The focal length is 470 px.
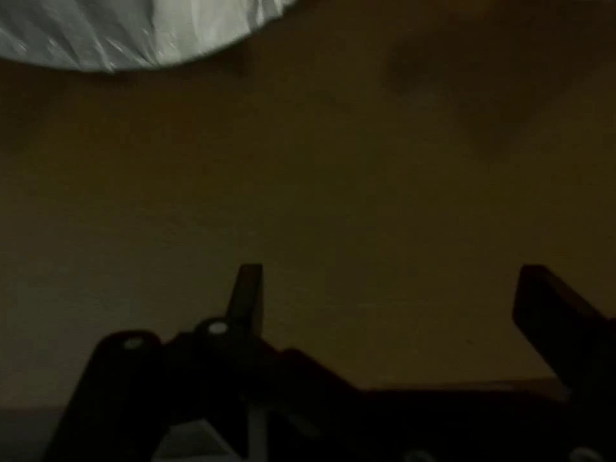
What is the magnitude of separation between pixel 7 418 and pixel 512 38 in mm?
466

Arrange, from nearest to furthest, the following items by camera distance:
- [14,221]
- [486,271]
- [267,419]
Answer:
[267,419]
[14,221]
[486,271]

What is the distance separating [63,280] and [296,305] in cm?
16.7

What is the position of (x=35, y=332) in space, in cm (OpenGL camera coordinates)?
(-19.2, -7.1, -32.8)

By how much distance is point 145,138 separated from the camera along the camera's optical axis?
33.5cm

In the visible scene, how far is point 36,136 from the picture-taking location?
32.8cm

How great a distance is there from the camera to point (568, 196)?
1.263ft

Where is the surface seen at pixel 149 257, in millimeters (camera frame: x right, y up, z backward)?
(-114, -19, -336)

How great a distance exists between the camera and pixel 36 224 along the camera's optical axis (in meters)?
0.324

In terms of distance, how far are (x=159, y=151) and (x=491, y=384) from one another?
307mm

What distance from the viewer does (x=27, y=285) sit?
0.325 meters

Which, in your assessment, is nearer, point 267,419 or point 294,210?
point 267,419

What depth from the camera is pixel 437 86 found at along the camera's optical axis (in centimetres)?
36.3

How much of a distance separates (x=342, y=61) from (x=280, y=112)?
5.9 centimetres

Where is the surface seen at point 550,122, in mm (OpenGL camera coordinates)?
(191, 86, -376)

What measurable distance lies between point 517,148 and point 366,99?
4.97 inches

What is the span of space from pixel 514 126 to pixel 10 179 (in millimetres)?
375

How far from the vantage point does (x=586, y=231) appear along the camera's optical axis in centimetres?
39.2

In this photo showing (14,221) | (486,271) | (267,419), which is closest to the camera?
(267,419)

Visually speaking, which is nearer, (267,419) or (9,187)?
(267,419)

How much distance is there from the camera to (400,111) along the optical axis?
0.363m

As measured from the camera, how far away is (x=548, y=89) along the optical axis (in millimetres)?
372
